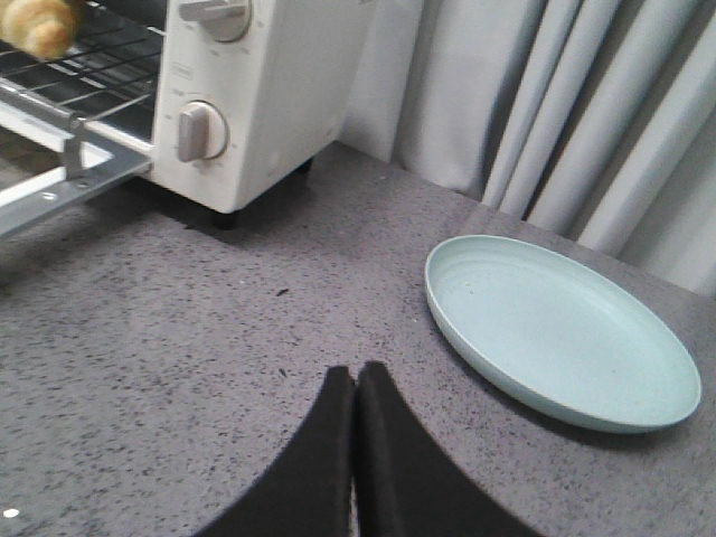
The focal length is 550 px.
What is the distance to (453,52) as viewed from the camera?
0.590 m

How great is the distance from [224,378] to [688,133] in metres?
0.495

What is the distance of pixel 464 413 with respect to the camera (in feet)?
1.066

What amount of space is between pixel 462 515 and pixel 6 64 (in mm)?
501

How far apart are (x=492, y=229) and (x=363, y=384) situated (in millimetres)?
479

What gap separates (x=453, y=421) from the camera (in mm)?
317

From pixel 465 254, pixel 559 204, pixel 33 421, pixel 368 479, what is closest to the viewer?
pixel 368 479

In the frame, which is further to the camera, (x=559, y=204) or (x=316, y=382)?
(x=559, y=204)

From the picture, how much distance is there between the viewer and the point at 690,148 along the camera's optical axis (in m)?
0.564

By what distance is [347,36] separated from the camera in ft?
1.446

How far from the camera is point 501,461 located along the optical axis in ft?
0.992

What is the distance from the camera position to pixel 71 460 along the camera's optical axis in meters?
0.230

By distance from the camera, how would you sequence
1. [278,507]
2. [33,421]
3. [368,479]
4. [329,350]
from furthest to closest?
[329,350], [33,421], [368,479], [278,507]

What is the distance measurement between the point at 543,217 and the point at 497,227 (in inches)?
3.15

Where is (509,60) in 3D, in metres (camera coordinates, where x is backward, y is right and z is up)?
(-0.566, 0.151, 0.201)

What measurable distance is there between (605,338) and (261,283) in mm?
270

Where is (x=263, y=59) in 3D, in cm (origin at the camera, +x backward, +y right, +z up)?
(-32.2, -5.8, 11.5)

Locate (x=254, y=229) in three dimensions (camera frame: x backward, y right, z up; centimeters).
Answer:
(-42.4, -8.4, 2.1)

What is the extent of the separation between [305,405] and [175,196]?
217 mm

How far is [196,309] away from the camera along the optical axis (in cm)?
33.0

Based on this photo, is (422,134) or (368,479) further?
(422,134)

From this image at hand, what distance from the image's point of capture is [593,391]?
37.4 cm

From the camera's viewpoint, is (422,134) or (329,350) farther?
(422,134)
